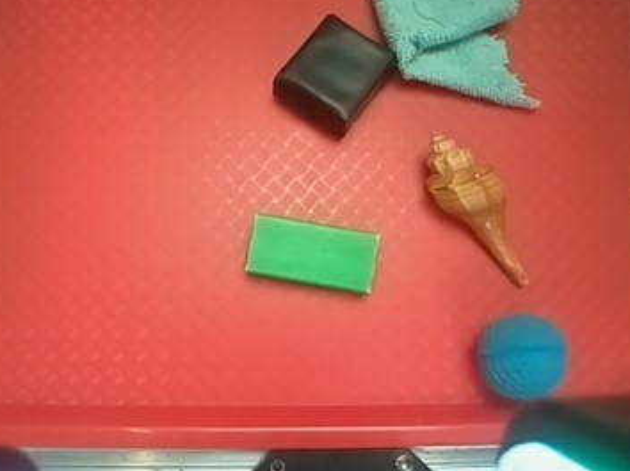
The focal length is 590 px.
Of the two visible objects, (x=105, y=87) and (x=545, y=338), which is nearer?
(x=545, y=338)

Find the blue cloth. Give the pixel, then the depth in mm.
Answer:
(444, 7), 313 mm

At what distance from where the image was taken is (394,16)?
30.5 cm

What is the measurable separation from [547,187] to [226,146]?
168mm

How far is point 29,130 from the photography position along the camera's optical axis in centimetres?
29.9

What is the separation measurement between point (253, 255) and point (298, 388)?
69mm

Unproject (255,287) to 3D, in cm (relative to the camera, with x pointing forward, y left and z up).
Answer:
(29.2, 3.0, -2.6)

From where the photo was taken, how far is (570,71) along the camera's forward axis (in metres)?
0.324

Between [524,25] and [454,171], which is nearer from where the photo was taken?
[454,171]

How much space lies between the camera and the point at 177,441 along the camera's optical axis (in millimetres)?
268

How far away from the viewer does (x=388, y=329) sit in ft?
0.961

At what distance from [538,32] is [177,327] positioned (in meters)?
0.249

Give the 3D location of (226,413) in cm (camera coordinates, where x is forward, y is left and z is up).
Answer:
(27.7, 4.2, -8.6)

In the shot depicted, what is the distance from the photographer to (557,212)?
31.0 centimetres

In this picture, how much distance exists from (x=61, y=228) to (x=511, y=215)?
230 millimetres

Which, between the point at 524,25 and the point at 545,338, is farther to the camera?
the point at 524,25

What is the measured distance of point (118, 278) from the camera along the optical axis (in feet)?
0.948

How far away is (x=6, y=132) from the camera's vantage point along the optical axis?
0.298m
